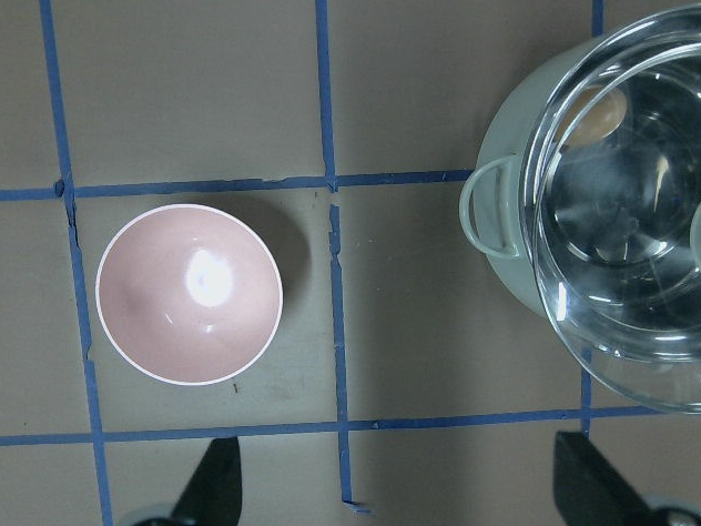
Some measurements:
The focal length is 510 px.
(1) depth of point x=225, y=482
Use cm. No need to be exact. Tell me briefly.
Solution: From the lens, point x=225, y=482 is about 13 cm away.
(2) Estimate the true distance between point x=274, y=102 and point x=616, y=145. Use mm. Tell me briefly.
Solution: The straight-line distance between point x=274, y=102 and point x=616, y=145 is 296 mm.
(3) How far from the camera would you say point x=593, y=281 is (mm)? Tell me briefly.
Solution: From the viewpoint of this photo, point x=593, y=281 is 436 mm away.
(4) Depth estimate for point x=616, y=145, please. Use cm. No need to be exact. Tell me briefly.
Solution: Point x=616, y=145 appears at a camera distance of 43 cm.
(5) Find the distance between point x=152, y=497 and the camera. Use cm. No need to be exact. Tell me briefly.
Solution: From the viewpoint of this photo, point x=152, y=497 is 51 cm away.
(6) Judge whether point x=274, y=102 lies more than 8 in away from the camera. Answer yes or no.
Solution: yes
